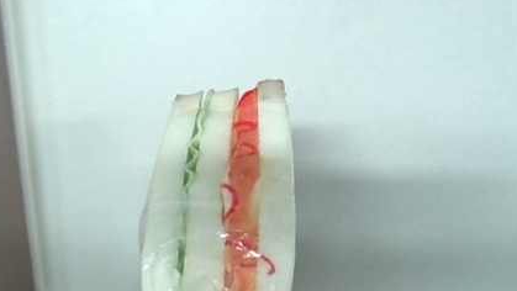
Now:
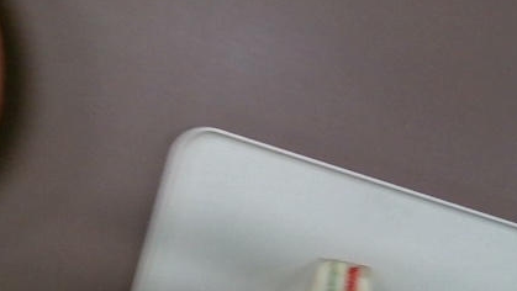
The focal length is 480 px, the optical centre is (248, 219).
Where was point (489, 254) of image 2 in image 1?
[516, 10]
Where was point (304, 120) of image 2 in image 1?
out of view
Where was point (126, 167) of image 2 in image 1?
out of view
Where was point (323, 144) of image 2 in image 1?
out of view
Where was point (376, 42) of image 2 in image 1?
out of view
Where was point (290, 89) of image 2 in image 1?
out of view
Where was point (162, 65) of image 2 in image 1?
out of view
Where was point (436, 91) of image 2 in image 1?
out of view
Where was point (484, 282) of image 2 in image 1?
out of view
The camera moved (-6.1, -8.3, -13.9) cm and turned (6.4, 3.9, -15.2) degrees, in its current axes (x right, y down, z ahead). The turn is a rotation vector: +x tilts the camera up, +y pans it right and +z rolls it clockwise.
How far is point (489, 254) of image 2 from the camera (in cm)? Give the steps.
Same point in image 1: (516, 10)
Lens distortion: small
Without the rotation = (516, 10) rotated by (-6.4, -3.9, 15.2) degrees = (502, 144)
Disparity in y = 144 − 254 = -110 px
Pixels from centre = 144 − 219 = -75 px
Depth = (focal length × move down − pixels from centre × move ahead) / disparity = (480 × (-8.3) − (-75) × (-13.9)) / (-110) = (-3984 − 1042.5) / (-110) = -5026.5 / (-110) = 45.7 cm
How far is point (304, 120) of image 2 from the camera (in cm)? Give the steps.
Same point in image 1: out of view, so can't triangulate
Estimated depth ≈ 43.0 cm
